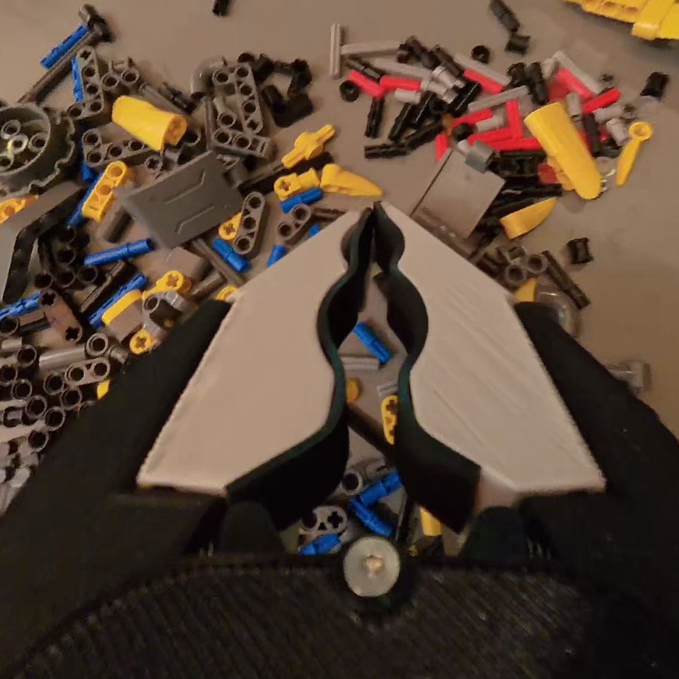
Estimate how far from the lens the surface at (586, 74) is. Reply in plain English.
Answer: The image puts the surface at (586, 74) at a depth of 16.2cm.
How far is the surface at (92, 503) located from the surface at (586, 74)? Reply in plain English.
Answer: The distance from the surface at (92, 503) to the surface at (586, 74) is 19.7cm.
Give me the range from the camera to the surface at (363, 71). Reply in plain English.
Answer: In camera coordinates, the surface at (363, 71) has a depth of 17.5cm.
